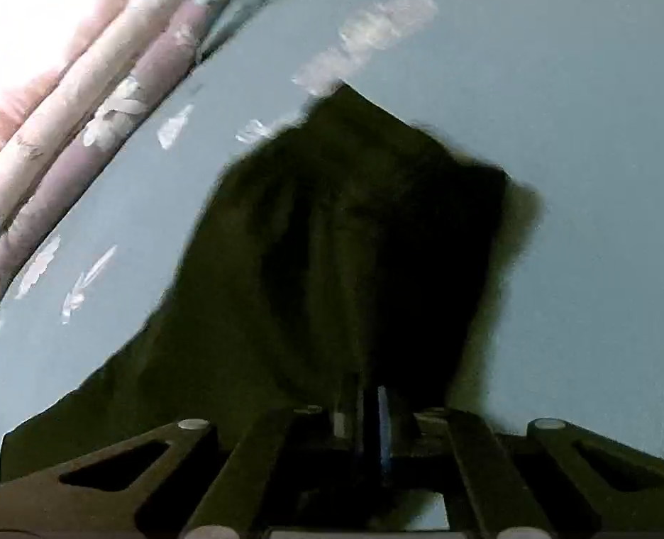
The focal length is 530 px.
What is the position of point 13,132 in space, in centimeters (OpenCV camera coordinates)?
(-157.4, -66.2, 219.3)

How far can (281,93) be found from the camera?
0.494 meters

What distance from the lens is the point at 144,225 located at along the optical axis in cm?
53.3

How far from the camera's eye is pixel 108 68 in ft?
3.178

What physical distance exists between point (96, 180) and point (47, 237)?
0.554ft

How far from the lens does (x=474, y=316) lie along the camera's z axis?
0.552ft

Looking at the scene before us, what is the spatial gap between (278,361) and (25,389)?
19.04 inches

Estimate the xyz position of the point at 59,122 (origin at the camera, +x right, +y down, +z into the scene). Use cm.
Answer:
(-57.4, -30.4, 97.2)

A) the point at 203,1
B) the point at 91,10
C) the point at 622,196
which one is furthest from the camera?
the point at 91,10

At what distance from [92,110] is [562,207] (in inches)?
41.37

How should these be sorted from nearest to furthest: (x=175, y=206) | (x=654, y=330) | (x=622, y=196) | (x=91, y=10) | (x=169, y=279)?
(x=654, y=330), (x=622, y=196), (x=169, y=279), (x=175, y=206), (x=91, y=10)

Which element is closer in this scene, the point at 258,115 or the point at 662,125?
the point at 662,125

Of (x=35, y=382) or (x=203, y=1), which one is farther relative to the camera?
(x=203, y=1)

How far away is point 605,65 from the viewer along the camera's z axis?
211mm

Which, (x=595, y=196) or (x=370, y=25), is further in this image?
(x=370, y=25)

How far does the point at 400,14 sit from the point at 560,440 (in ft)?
1.388

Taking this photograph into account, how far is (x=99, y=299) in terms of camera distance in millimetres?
494

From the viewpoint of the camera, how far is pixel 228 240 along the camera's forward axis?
21.2 cm

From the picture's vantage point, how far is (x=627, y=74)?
0.650 ft

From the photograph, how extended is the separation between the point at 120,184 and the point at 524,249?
71.2cm

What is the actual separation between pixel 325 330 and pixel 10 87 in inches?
103.40

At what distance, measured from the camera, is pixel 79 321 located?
1.646 feet

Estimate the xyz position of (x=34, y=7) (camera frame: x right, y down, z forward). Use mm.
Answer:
(-1426, -1217, 1977)
